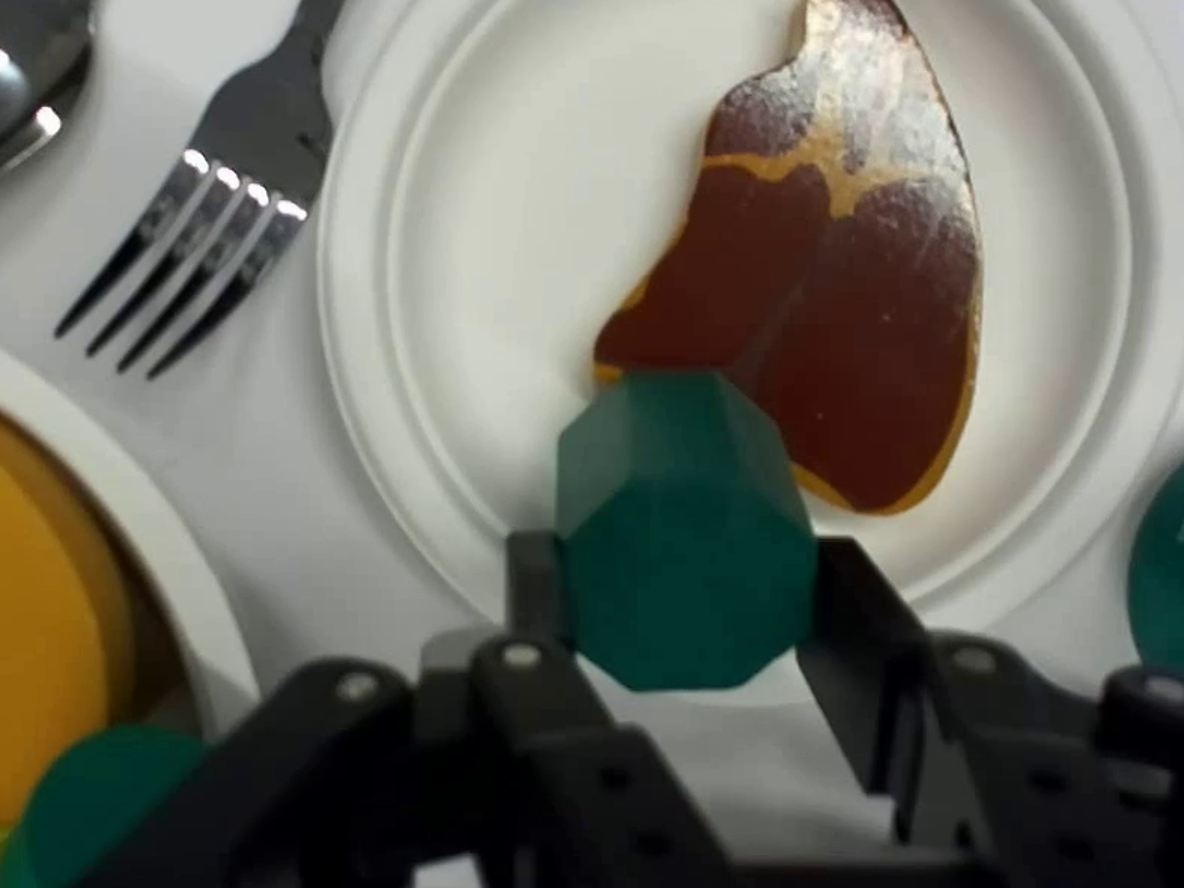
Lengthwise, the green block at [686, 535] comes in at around five centimetres.
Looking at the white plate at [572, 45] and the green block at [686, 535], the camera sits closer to the green block.
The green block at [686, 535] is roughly four centimetres across.
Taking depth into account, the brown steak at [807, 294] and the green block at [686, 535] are six centimetres apart.
